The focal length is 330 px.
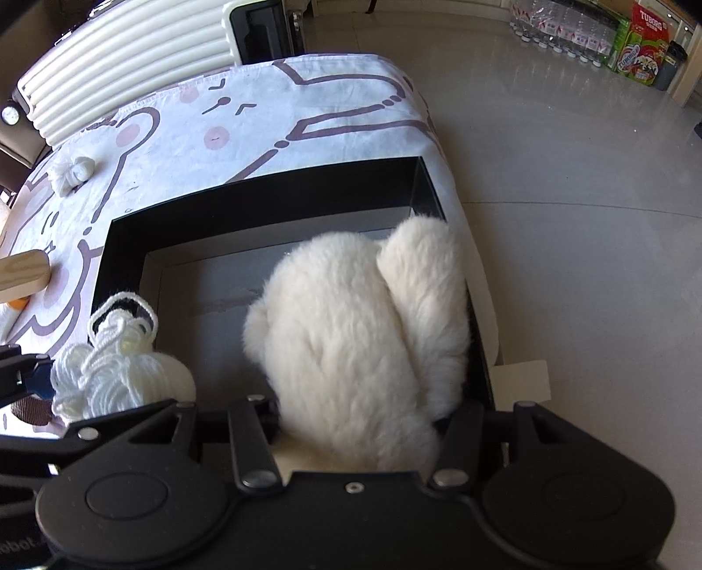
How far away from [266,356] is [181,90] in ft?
1.45

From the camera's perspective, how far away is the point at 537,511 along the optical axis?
4.3 centimetres

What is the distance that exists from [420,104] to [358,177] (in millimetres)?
235

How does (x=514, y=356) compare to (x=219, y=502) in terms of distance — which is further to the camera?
(x=514, y=356)

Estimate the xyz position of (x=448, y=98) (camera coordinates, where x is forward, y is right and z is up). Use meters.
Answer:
(0.568, 0.190, 0.432)

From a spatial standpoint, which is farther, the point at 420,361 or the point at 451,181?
the point at 451,181

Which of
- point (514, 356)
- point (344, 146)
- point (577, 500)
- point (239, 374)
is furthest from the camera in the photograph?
point (514, 356)

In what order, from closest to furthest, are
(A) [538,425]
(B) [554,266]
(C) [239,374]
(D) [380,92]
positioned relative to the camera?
(A) [538,425] < (C) [239,374] < (D) [380,92] < (B) [554,266]

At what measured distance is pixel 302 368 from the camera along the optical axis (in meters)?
0.09

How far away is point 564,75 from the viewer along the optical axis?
0.66 meters

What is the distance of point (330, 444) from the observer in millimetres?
83

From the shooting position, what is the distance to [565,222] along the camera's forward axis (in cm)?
43.8

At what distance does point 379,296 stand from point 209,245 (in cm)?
15.9

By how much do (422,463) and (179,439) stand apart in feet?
0.21

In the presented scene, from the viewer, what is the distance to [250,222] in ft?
0.66

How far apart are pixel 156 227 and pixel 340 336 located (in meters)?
0.16

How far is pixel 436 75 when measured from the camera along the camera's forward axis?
0.61 meters

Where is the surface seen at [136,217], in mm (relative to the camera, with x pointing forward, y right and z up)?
(168, -141, 55)

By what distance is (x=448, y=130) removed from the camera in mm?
522

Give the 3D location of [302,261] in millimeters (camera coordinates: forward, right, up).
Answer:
(115, -20, 15)

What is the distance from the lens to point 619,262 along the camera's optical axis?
0.41m

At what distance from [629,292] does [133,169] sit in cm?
71.0

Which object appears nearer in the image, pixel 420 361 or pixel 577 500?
pixel 577 500
